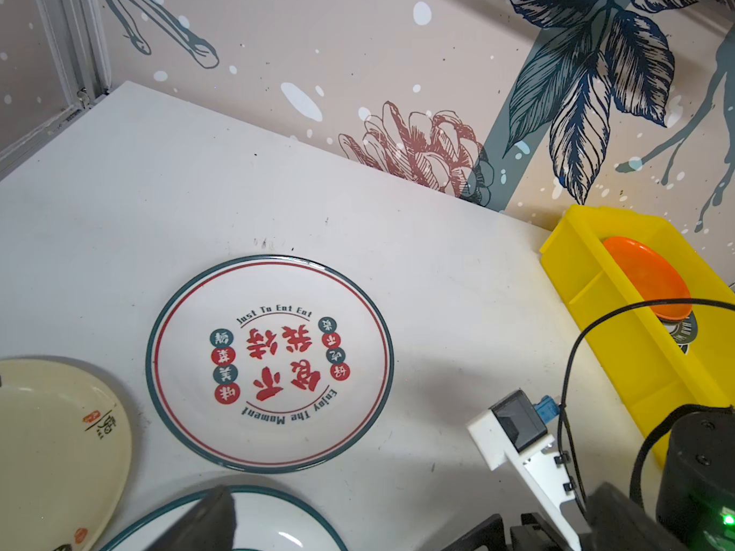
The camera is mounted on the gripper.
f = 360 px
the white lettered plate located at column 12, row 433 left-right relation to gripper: left
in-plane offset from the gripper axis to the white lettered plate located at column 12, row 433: left 25.3 cm, then down 9.1 cm
